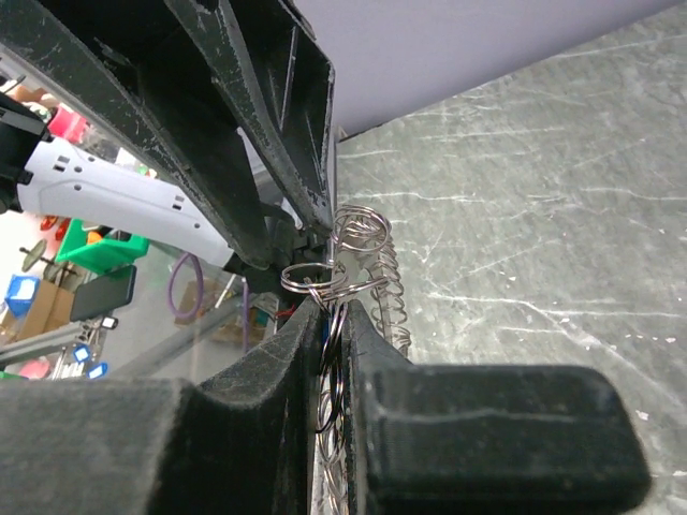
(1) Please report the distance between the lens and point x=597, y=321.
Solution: ~39.2 cm.
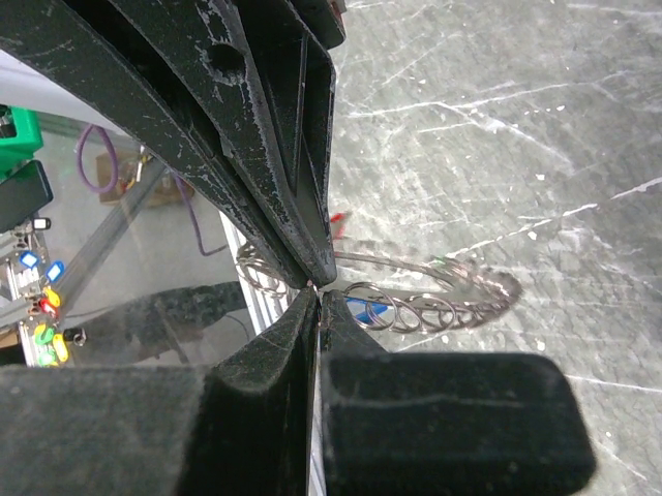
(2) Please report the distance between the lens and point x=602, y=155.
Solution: ~38.8 cm.
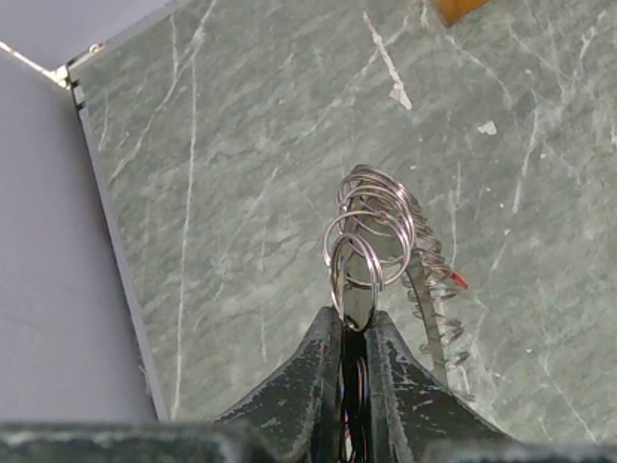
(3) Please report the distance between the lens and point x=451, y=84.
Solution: ~45.5 cm.
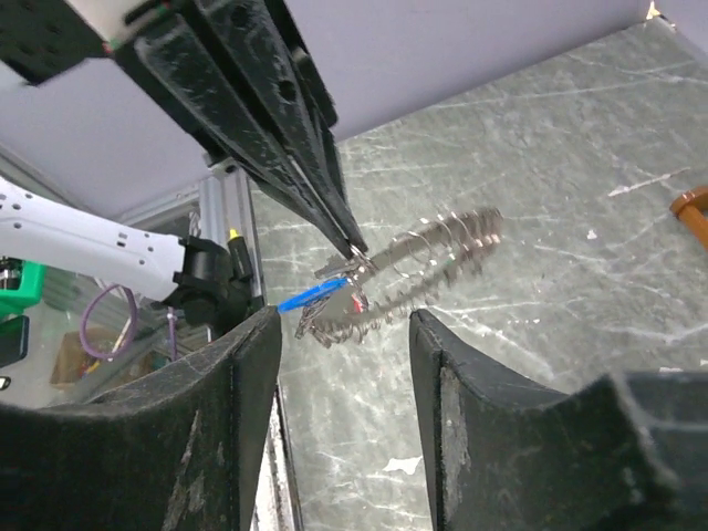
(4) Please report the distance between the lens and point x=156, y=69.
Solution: ~16.6 cm.
